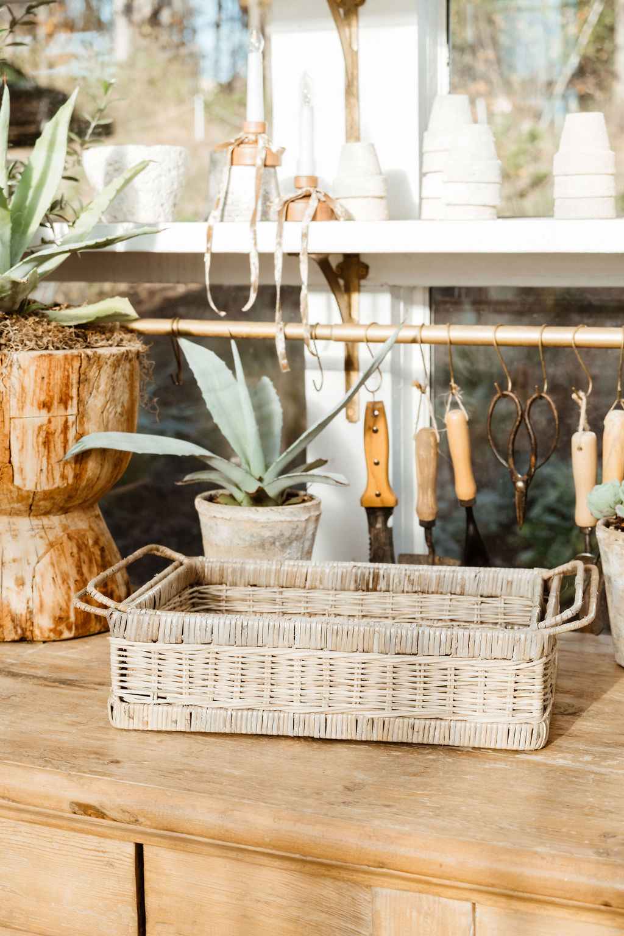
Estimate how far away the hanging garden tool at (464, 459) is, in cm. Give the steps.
Edge pixels: (447, 325), (476, 566)
Real size parallel to the image plane ≈ 29.8 cm
Apparent size = √((476 - 447)² + (566 - 325)²) = 243 px
Focal length ≈ 960 px
Depth = focal length · real size / apparent size = 960 · 29.8 / 243 = 117.7 cm
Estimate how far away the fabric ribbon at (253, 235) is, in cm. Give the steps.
Edge pixels: (241, 133), (225, 316)
Real size parallel to the image plane ≈ 23.0 cm
Apparent size = √((241 - 225)² + (316 - 133)²) = 184 px
Depth = focal length · real size / apparent size = 960 · 23.0 / 184 = 120.0 cm
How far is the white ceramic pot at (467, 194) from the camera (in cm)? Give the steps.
Edge pixels: (442, 193), (500, 195)
Real size parallel to the image plane ≈ 6.9 cm
Apparent size = √((500 - 442)² + (195 - 193)²) = 58 px
Depth = focal length · real size / apparent size = 960 · 6.9 / 58 = 114.2 cm
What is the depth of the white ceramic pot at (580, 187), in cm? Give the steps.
Edge pixels: (554, 186), (615, 185)
Real size parallel to the image plane ≈ 7.0 cm
Apparent size = √((615 - 554)² + (186 - 185)²) = 61 px
Depth = focal length · real size / apparent size = 960 · 7.0 / 61 = 110.2 cm
